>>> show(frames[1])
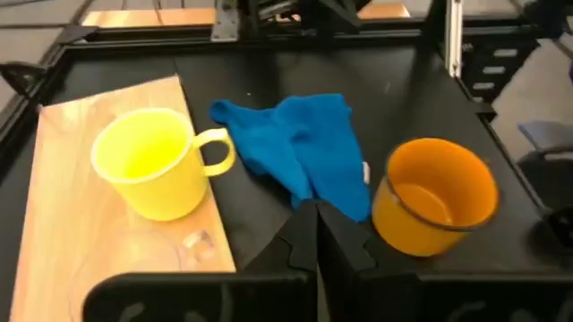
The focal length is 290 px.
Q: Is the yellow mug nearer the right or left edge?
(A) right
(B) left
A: (B) left
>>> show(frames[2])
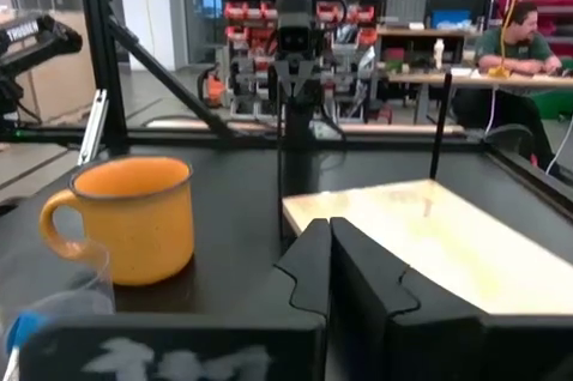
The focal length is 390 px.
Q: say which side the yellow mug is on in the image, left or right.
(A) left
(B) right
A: (A) left
